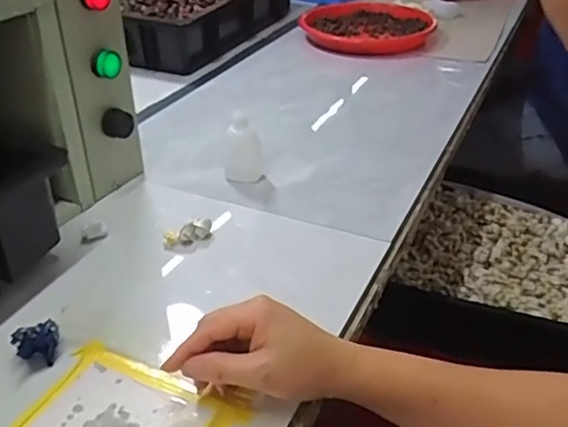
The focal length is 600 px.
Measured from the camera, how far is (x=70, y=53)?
58.0 cm

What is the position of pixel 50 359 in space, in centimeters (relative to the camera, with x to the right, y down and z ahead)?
(-17.6, 11.0, 46.1)

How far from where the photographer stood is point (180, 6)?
121.0cm

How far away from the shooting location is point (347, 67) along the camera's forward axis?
1.01m

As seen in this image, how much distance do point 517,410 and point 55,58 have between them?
1.616ft

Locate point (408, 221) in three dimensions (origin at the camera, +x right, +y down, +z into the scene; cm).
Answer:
(13.3, 0.9, 62.9)

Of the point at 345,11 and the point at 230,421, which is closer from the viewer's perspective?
the point at 230,421

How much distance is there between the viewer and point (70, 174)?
0.62 m

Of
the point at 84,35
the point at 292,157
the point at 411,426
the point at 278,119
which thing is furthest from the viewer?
the point at 278,119

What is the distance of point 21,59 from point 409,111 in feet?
1.71

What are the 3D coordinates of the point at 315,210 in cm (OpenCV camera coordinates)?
(3.4, -0.3, 63.2)

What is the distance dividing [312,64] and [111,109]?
487 millimetres

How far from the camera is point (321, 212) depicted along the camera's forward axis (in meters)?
0.63

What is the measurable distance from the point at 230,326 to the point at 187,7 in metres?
0.96

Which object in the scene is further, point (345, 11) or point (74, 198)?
point (345, 11)

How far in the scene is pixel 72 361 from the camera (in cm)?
45.6

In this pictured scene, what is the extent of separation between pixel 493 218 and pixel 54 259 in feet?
2.14

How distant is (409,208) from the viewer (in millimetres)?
646

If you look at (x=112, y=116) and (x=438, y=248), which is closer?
(x=112, y=116)

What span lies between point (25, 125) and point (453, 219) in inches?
23.82

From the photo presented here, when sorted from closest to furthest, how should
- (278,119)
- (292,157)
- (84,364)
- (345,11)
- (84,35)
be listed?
(84,364), (84,35), (292,157), (278,119), (345,11)

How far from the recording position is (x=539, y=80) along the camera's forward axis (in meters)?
1.27

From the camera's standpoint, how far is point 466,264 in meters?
0.85
